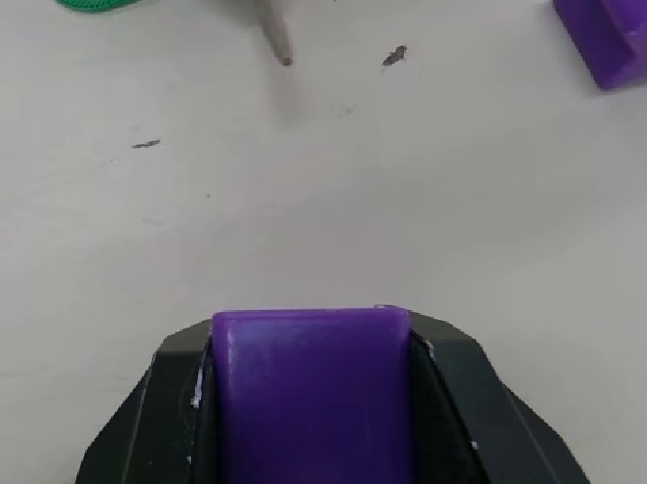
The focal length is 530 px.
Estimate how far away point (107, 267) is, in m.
0.110
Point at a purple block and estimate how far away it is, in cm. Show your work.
Pixel: (311, 382)
Endpoints: (220, 414), (408, 409)
Span in pixels = √((408 − 220)² + (414 − 409)²) = 188 px
Physical span ≈ 2.7 cm
Depth = focal length × physical span / span in pixels = 530 × 2.7 / 188 = 7.6 cm
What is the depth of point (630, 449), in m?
0.095
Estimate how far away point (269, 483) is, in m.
0.075
